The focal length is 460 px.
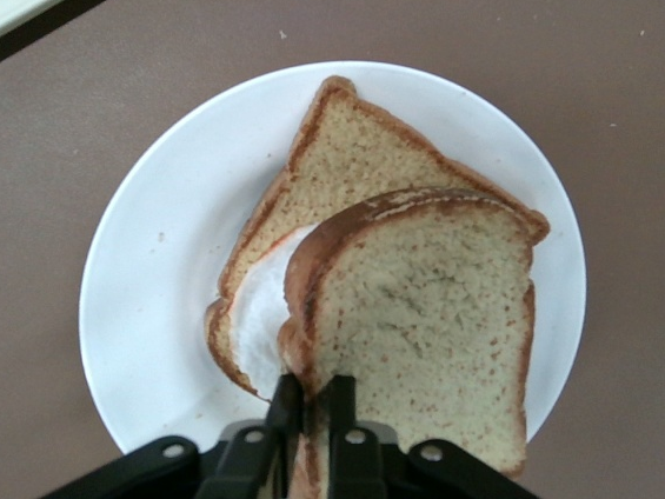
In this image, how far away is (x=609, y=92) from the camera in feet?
0.74

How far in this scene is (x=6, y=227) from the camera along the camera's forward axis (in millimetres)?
201

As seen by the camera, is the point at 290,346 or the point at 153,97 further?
the point at 153,97

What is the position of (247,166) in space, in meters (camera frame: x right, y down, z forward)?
(-0.034, -0.033, 0.182)

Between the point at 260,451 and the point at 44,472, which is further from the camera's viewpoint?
the point at 44,472

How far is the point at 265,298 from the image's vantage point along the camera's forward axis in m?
0.18

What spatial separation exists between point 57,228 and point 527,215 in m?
0.21

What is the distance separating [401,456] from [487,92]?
0.575ft

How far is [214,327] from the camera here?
19.8cm

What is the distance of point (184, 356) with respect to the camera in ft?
0.67

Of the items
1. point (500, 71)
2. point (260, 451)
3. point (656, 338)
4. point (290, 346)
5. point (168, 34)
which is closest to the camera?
point (260, 451)

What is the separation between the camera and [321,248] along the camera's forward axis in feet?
0.48

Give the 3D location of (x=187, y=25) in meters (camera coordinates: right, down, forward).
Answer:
(-0.062, -0.096, 0.193)

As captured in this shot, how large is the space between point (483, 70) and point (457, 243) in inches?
4.31

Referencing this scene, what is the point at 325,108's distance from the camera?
0.545 ft

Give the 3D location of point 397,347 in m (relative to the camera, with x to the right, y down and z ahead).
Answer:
(0.022, 0.034, 0.156)

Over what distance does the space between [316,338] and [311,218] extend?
52 millimetres

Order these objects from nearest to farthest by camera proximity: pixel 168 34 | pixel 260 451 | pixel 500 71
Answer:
1. pixel 260 451
2. pixel 168 34
3. pixel 500 71

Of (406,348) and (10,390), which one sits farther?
(10,390)

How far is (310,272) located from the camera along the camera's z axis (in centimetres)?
14.4

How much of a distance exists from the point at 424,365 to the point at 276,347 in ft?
0.19

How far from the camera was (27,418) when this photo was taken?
0.22 meters

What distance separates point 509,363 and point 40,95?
220mm
